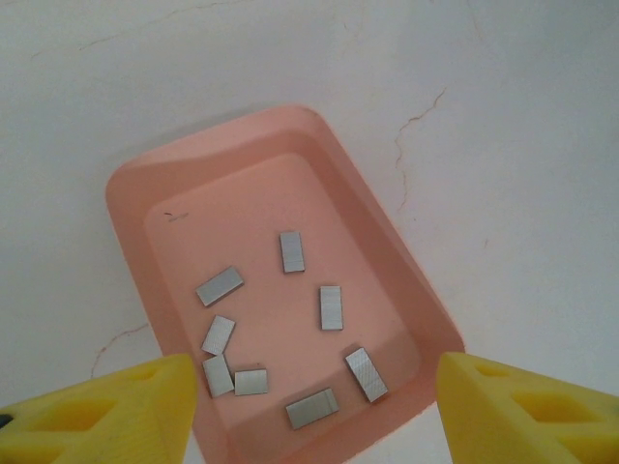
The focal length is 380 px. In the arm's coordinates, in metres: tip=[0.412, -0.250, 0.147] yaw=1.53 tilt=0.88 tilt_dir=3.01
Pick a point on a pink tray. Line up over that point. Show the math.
Pink tray: pixel (203, 205)
Going straight down, the gripper lands at: (289, 390)
Offset right in the image: about -0.058 m
Offset up in the image: about 0.110 m
Image right, in the arm's axes = (cos(yaw), sin(yaw)) = (cos(1.53), sin(1.53)) = (0.041, 0.999)
Image up, in the arm's axes = (-sin(yaw), cos(yaw)) = (-0.999, 0.041)
Move = offset right * image right + offset up * image up = -0.058 * (0.041, 0.999) + 0.110 * (-0.999, 0.041) = (-0.112, -0.053) m
Goal = tip + move = (0.412, -0.250) + (-0.112, -0.053) = (0.300, -0.303) m
Length of the move = sqrt((-0.112)^2 + (-0.053)^2) = 0.124 m
Lined up already (within 0.02 m)? 0.124 >= 0.02, so no
